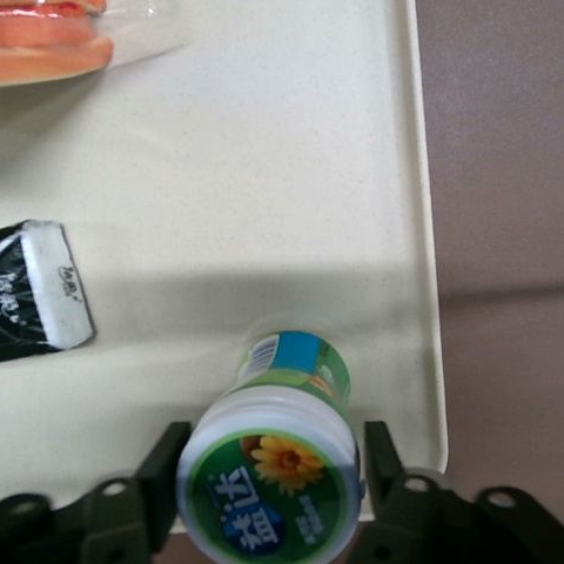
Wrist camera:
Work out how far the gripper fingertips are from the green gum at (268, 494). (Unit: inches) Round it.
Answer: Distance is 1 inch.
